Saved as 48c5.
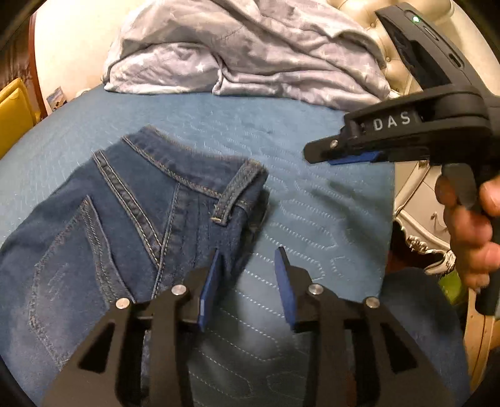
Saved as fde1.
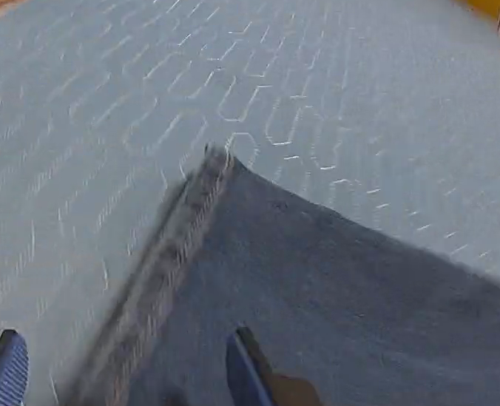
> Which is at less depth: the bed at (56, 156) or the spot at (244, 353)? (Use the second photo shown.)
the spot at (244, 353)
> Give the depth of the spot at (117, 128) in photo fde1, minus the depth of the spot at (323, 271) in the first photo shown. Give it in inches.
4.4 in
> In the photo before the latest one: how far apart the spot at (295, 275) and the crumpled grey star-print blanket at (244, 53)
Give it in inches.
17.4 in
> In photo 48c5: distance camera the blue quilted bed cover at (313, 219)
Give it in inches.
7.4 in
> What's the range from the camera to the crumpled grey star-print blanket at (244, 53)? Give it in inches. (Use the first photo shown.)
12.9 in
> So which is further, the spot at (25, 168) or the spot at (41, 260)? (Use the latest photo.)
the spot at (25, 168)
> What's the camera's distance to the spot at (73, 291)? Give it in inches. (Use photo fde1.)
7.2 in
